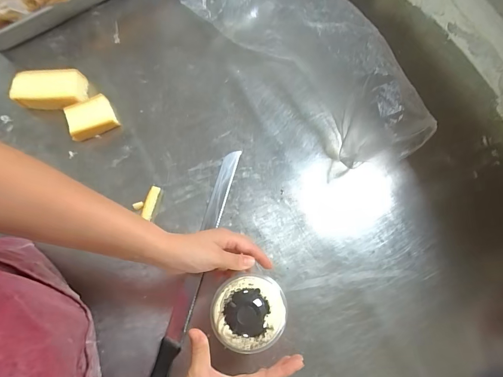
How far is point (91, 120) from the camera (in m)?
0.517
